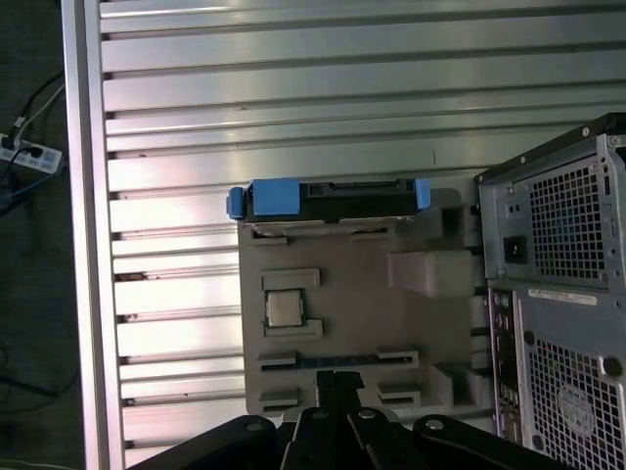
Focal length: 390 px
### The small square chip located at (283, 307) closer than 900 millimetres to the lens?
yes

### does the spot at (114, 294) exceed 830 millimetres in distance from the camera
no

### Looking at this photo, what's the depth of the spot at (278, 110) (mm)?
~383 millimetres

